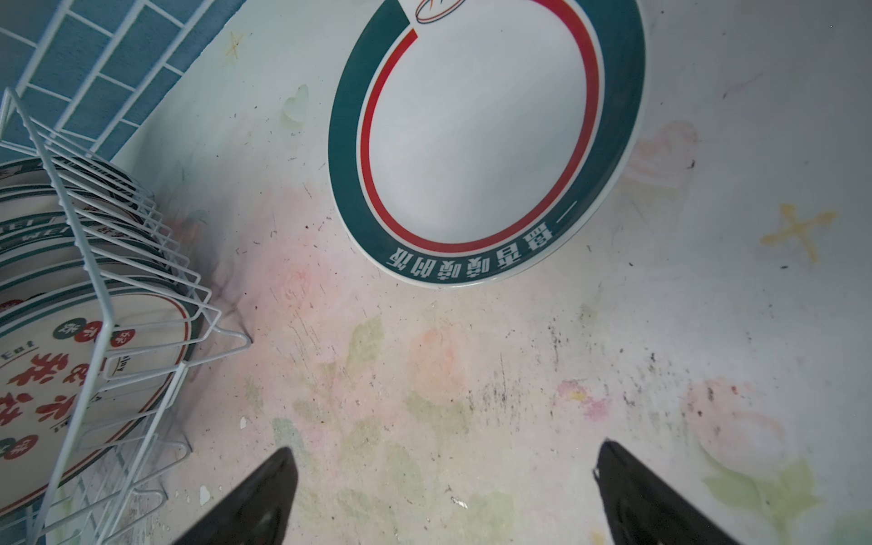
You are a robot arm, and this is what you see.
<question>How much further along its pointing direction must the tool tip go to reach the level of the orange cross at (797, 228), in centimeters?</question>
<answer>About 7.4 cm.</answer>
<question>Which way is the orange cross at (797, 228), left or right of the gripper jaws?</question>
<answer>I'd say right.</answer>
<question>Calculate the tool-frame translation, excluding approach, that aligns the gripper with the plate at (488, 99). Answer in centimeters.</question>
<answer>It's 3.4 cm right and 10.0 cm up in the gripper's frame.</answer>
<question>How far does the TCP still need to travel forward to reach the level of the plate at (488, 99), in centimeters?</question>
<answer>Around 17.7 cm forward.</answer>
